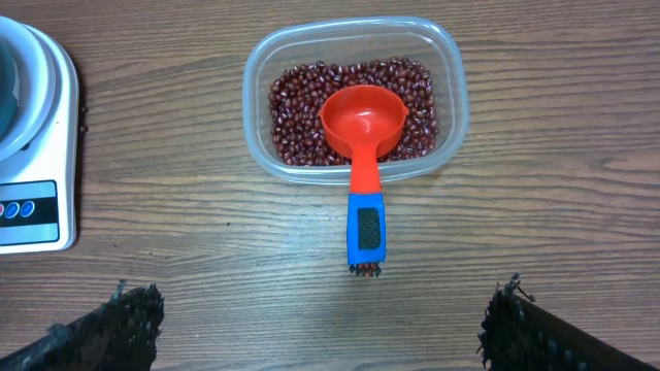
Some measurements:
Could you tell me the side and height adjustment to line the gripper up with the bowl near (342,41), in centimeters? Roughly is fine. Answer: 1 cm to the right, 6 cm up
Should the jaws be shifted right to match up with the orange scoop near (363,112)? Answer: yes
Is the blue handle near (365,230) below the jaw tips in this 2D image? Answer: no
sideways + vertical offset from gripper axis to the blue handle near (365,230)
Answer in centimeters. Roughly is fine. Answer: 2 cm to the right, 4 cm down
